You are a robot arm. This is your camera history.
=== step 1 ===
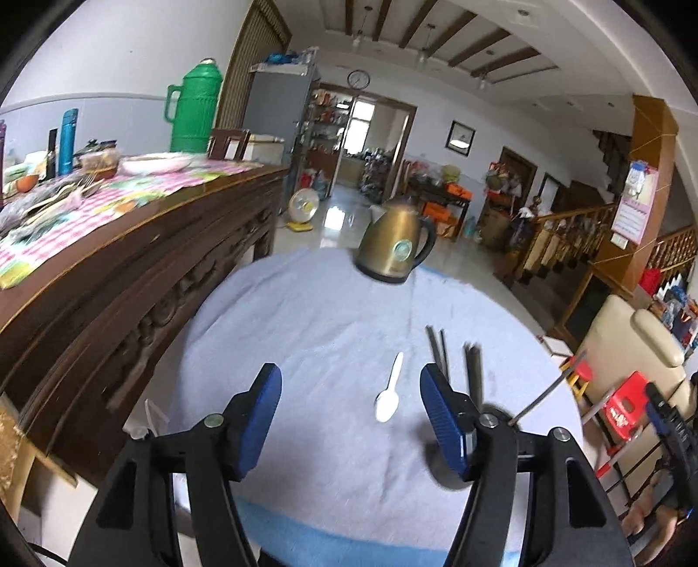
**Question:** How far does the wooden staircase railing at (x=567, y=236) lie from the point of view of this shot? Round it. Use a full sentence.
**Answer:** From the lens, the wooden staircase railing at (x=567, y=236) is about 251cm away.

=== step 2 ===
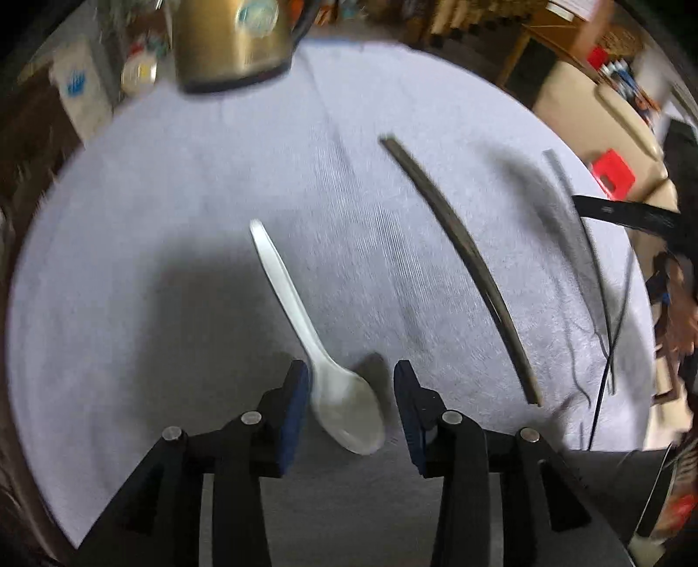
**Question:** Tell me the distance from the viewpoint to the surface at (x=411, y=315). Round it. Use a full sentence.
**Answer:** The camera sees the surface at (x=411, y=315) at a depth of 18cm.

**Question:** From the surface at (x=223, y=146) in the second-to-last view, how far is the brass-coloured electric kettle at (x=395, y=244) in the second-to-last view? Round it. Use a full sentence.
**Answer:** The distance from the surface at (x=223, y=146) in the second-to-last view to the brass-coloured electric kettle at (x=395, y=244) in the second-to-last view is 113cm.

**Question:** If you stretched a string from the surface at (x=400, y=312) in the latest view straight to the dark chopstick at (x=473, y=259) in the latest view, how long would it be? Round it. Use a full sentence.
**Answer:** Going straight from the surface at (x=400, y=312) in the latest view to the dark chopstick at (x=473, y=259) in the latest view covers 8cm.

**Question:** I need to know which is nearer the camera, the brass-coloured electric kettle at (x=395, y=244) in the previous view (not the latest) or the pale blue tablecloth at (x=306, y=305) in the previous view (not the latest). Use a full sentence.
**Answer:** Comparing the brass-coloured electric kettle at (x=395, y=244) in the previous view (not the latest) and the pale blue tablecloth at (x=306, y=305) in the previous view (not the latest), the smaller distance from the camera belongs to the pale blue tablecloth.

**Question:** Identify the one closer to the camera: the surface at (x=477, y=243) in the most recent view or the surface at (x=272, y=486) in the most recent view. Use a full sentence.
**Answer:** Checking the surface at (x=477, y=243) in the most recent view against the surface at (x=272, y=486) in the most recent view, the one with less depth is the surface at (x=272, y=486) in the most recent view.

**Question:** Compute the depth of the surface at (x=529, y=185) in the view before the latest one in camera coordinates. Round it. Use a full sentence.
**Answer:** The camera is separated from the surface at (x=529, y=185) in the view before the latest one by 402cm.

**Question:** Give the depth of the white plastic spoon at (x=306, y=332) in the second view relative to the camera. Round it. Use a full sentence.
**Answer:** From where the picture was taken, the white plastic spoon at (x=306, y=332) in the second view is about 16cm away.

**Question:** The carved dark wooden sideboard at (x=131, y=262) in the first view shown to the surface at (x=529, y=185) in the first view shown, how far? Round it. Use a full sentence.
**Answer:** The vector from the carved dark wooden sideboard at (x=131, y=262) in the first view shown to the surface at (x=529, y=185) in the first view shown has a length of 581cm.

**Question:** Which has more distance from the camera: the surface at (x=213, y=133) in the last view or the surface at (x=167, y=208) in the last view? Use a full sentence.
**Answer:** As for the surface at (x=167, y=208) in the last view and the surface at (x=213, y=133) in the last view, the farther away is the surface at (x=213, y=133) in the last view.

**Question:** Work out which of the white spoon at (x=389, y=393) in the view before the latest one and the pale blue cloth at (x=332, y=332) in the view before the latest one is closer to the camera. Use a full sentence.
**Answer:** From the camera's viewpoint, the closer of the white spoon at (x=389, y=393) in the view before the latest one and the pale blue cloth at (x=332, y=332) in the view before the latest one is the white spoon.

